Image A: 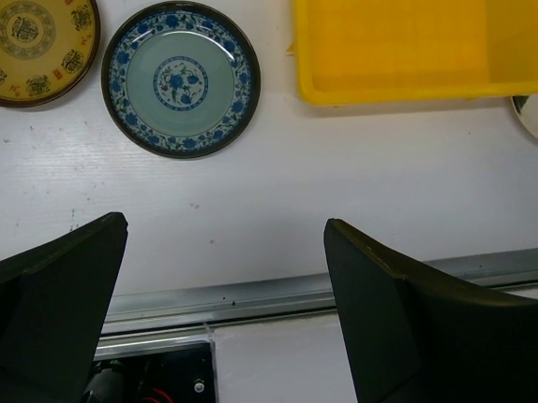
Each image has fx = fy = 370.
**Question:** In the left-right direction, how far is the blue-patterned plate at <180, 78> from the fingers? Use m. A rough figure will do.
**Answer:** Left: 0.05 m

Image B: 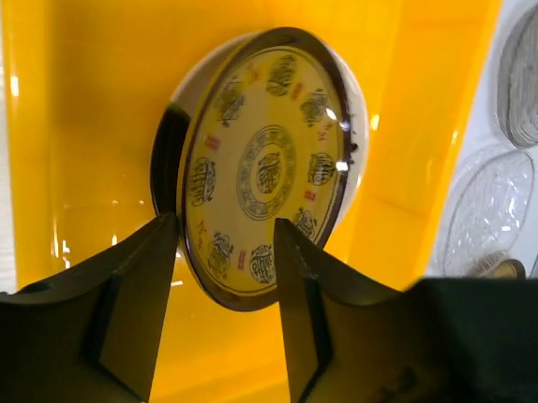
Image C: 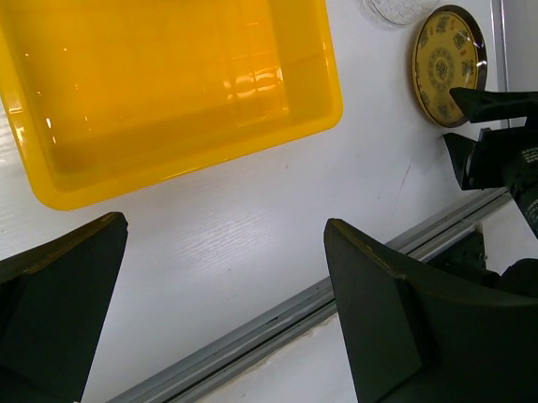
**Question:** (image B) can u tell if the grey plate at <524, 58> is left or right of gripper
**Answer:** Right

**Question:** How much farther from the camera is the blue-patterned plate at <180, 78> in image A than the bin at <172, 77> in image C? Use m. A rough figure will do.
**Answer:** 0.06 m

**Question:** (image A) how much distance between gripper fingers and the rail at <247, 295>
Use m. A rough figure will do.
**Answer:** Around 0.26 m

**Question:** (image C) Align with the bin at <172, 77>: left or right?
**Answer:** Left

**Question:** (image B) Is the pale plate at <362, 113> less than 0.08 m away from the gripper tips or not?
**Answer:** No

